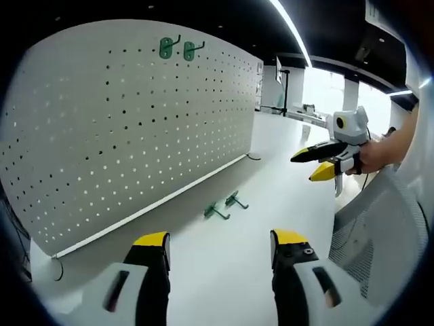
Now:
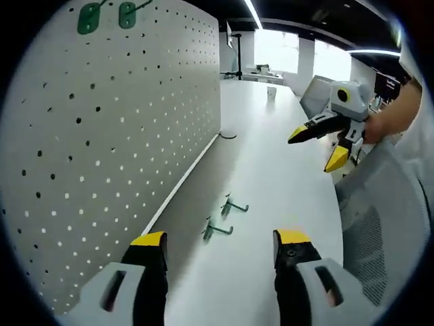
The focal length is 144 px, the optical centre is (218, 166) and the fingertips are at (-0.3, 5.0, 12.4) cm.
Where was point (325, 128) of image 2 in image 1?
[326, 152]
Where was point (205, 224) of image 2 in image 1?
[209, 205]
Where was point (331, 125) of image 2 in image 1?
[331, 150]
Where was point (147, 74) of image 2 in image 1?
[197, 93]
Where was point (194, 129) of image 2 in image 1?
[219, 144]
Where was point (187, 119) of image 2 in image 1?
[214, 134]
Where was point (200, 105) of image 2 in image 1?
[228, 127]
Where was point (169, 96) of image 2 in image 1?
[208, 113]
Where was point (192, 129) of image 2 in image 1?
[217, 144]
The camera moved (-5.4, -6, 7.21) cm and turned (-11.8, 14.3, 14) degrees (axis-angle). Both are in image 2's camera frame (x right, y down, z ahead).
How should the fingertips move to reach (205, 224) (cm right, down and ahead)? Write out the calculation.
Match in image 1: (209, 205)
Lens distortion: small
Without the rotation = (209, 205) rotated by (11.8, -14.3, -14) degrees = (179, 181)
Parallax in y = 181 − 224 = -43 px
Pixels from centre = 181 − 166 = 15 px
Depth = (focal length × move down − pixels from centre × move ahead) ÷ parallax = (144 × (-6) − 15 × 7.21) ÷ (-43) = (-864 − 108.15) ÷ (-43) = -972.15 ÷ (-43) = 22.6 cm
Right of the camera ≈ -2.1 cm
Down from the camera ≈ 9.8 cm
Offset = (right, down, depth) − fingertips = (-2.1, 9.8, 22.6) − (-0.3, 5.0, 12.4) = (-1.8, 4.8, 10.2) cm
Between the fingers? no
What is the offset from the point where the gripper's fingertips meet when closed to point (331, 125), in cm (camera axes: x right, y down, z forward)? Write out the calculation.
Match in image 1: (331, 150)
Lens distortion: too large to triangulate
Estimated depth ≈ 20.1 cm
Right of the camera ≈ 21.2 cm
Down from the camera ≈ -7.7 cm
Offset = (right, down, depth) − fingertips = (21.2, -7.7, 20.1) − (-0.3, 5.0, 12.4) = (21.5, -12.7, 7.7) cm
Between the fingers? no
